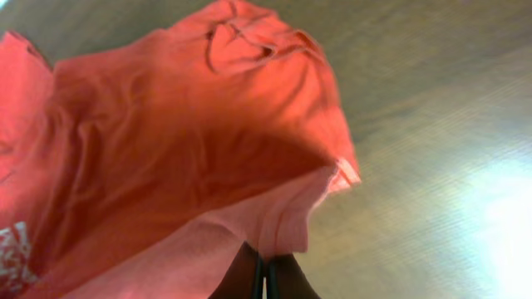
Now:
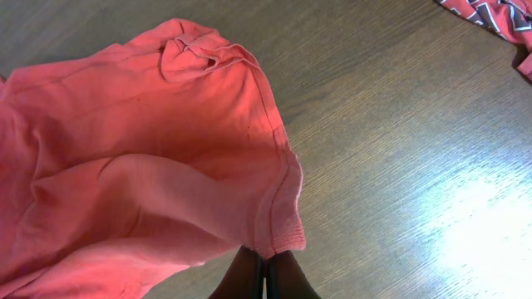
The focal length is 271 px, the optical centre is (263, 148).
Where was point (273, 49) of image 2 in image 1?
[347, 49]
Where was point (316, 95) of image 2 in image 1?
[397, 111]
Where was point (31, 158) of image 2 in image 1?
[76, 157]
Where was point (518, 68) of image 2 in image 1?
out of view
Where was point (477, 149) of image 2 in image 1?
out of view
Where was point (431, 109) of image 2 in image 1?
out of view
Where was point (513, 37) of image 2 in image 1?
out of view
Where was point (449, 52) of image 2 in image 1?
out of view
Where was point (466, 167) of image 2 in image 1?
out of view
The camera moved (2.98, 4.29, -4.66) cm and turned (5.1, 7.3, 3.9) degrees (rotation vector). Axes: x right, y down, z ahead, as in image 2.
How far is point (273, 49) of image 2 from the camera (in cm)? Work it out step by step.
Match in image 1: (347, 49)
Lens distortion: small
With the camera's turn undone = (347, 49) rotated by (-5.1, -7.3, -3.9) degrees = (303, 74)
Disparity in x = 303 - 273 = 30 px
Pixels from centre = 303 - 263 = 40 px
Depth = (focal length * move right - pixels from centre * move ahead) / disparity = (271 * 2.98 - 40 * (-4.66)) / 30 = (807.58 - (-186.4)) / 30 = 993.98 / 30 = 33.1 cm
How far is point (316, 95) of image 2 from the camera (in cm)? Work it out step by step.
Match in image 1: (397, 111)
Lens distortion: small
With the camera's turn undone = (397, 111) rotated by (-5.1, -7.3, -3.9) degrees = (354, 129)
Disparity in x = 354 - 316 = 38 px
Pixels from centre = 354 - 263 = 91 px
Depth = (focal length * move right - pixels from centre * move ahead) / disparity = (271 * 2.98 - 91 * (-4.66)) / 38 = (807.58 - (-424.06)) / 38 = 1231.64 / 38 = 32.4 cm
